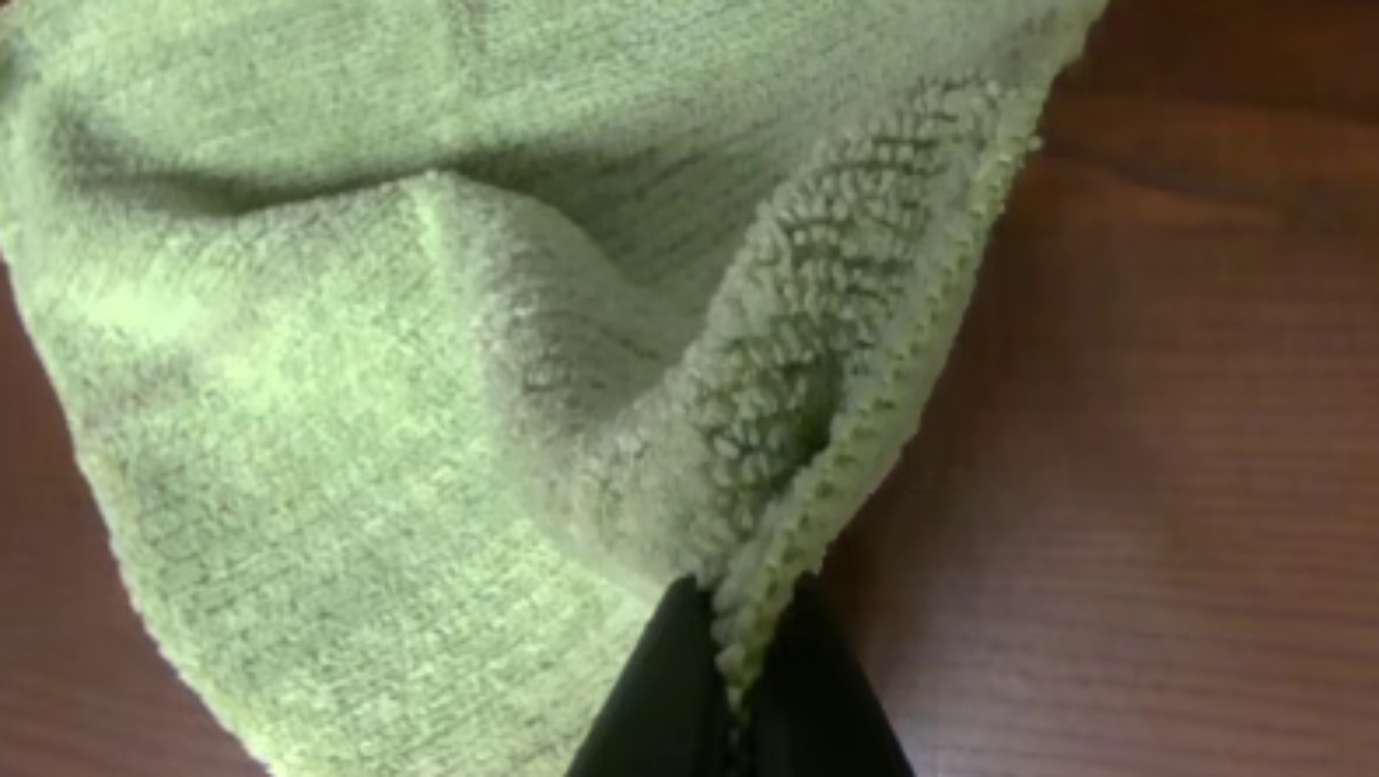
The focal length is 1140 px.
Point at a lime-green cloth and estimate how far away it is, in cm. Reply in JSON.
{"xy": [491, 152], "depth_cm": 27.0}
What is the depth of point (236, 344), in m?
0.265
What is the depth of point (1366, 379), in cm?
21.5
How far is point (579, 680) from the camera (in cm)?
24.1
